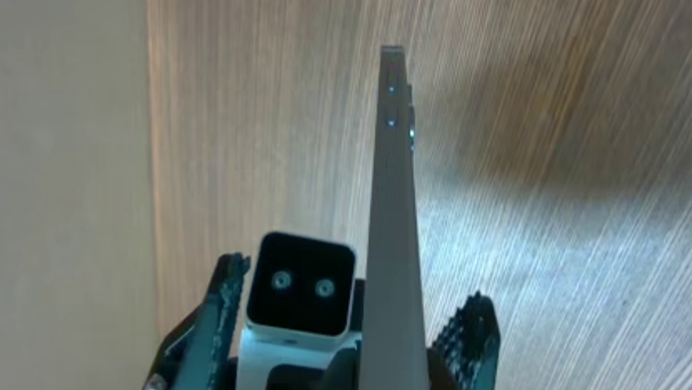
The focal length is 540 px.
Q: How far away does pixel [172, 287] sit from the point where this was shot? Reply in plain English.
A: From the viewpoint of this photo, pixel [172, 287] is 0.674 metres away.
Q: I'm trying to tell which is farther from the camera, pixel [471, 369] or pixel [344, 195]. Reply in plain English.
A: For pixel [471, 369] versus pixel [344, 195], the deeper object is pixel [344, 195].
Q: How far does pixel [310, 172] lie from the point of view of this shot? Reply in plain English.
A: From the lens, pixel [310, 172] is about 0.454 metres away.
